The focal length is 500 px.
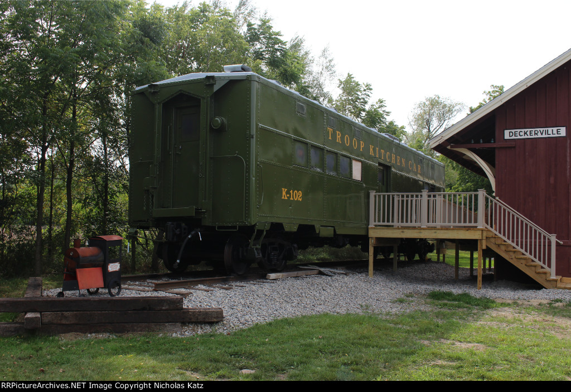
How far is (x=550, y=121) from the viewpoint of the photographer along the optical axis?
38.6 ft

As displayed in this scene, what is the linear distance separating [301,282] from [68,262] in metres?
4.41

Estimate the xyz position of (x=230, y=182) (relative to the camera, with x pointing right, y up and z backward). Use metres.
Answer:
(-1.04, 0.25, -9.37)

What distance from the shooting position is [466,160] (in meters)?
17.1

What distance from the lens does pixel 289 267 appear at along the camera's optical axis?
41.3 ft

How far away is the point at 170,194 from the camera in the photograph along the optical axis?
981cm

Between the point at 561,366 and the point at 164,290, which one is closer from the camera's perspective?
the point at 561,366

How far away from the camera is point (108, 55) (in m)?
11.6

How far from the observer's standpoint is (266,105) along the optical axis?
966 cm

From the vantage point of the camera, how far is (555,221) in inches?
455

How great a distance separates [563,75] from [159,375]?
11.5 m

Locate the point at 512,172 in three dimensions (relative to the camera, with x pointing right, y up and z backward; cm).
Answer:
(548, 58, -1203)

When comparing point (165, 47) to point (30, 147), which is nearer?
point (30, 147)

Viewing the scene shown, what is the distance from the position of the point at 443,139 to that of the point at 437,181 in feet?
30.5

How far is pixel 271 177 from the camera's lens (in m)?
9.76

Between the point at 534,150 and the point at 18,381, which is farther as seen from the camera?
the point at 534,150

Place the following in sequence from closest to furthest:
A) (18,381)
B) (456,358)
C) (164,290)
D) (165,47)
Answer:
(18,381) → (456,358) → (164,290) → (165,47)

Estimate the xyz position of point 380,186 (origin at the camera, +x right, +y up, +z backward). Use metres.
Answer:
(2.88, 0.29, -15.12)

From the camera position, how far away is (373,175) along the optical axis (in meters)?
14.5

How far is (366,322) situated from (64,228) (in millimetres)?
10529

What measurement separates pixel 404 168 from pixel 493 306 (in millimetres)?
9479

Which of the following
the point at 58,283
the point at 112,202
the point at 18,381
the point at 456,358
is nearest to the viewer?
the point at 18,381

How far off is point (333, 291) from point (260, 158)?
282 centimetres
